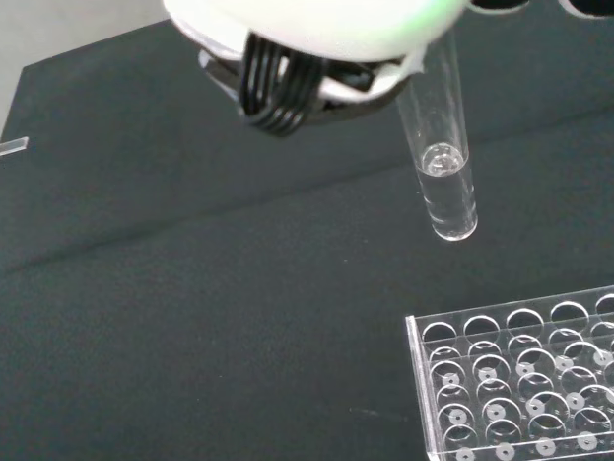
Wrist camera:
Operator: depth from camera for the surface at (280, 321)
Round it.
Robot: 19 in
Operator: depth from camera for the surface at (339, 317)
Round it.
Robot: 18 in
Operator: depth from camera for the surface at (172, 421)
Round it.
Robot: 18 in
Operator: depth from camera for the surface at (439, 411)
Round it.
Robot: 16 in
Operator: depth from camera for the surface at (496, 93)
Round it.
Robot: 21 in
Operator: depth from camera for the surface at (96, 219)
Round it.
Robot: 23 in
